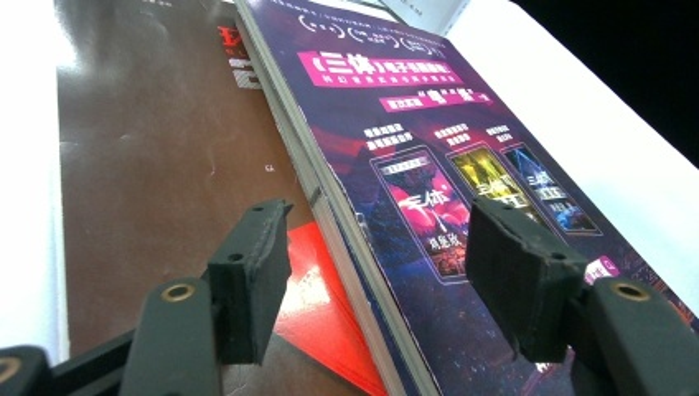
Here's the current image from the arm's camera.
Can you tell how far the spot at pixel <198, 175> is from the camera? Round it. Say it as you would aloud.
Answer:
twelve centimetres
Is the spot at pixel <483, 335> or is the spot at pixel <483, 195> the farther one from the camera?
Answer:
the spot at pixel <483, 195>
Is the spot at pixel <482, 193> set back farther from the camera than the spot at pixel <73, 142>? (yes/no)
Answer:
yes
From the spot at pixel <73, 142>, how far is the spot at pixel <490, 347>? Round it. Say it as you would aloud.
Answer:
fifteen centimetres
